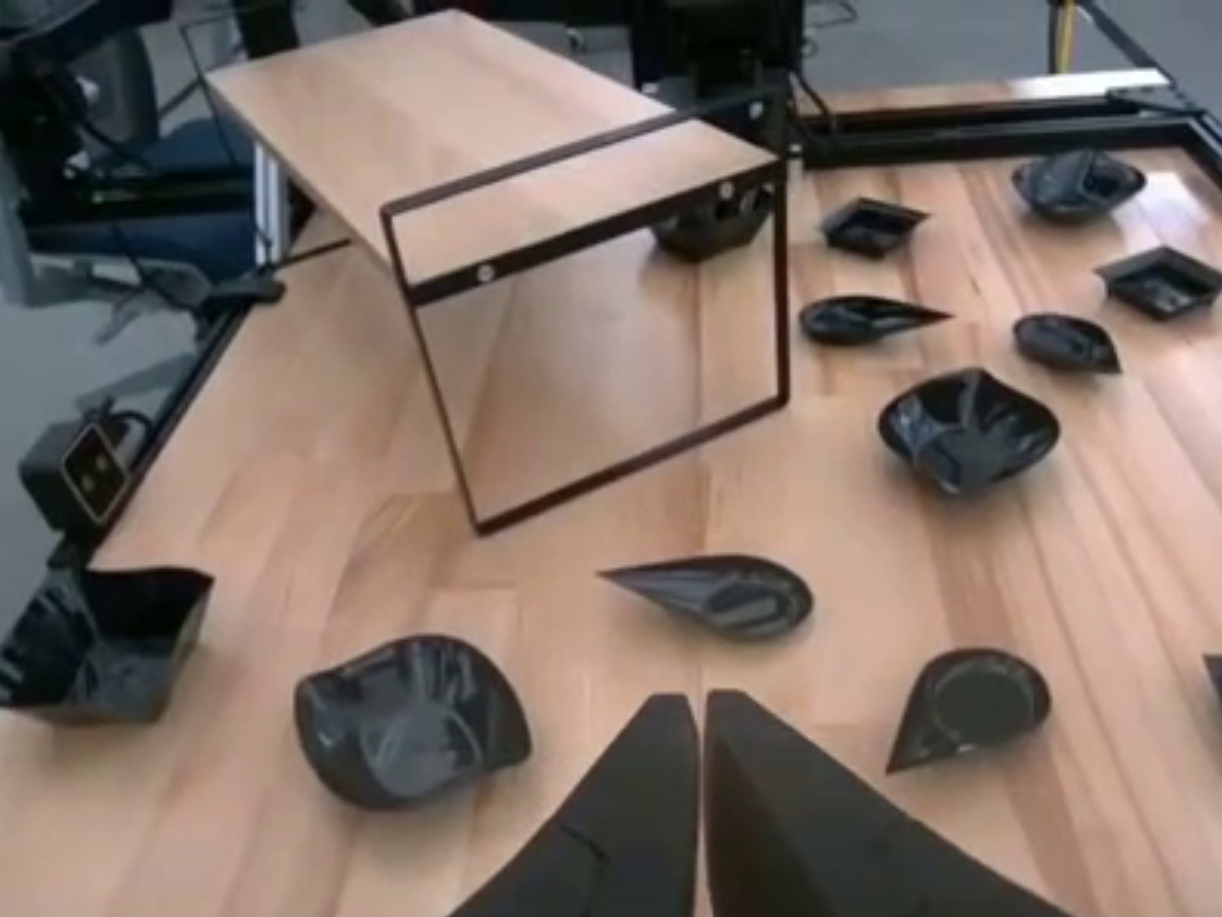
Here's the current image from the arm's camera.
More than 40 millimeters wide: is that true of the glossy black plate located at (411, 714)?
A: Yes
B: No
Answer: A
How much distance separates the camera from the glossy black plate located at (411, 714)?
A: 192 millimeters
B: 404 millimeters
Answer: B
